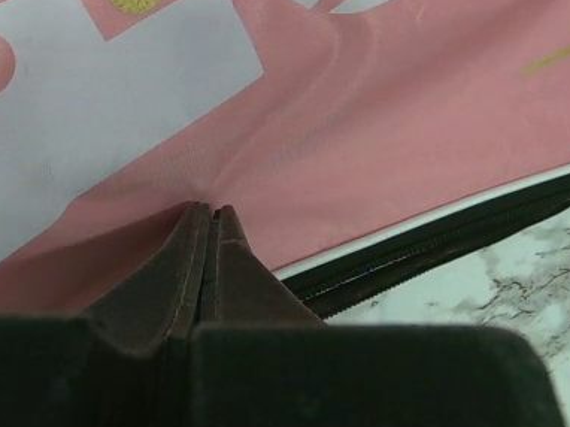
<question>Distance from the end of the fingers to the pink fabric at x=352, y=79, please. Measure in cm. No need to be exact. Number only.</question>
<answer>6</answer>
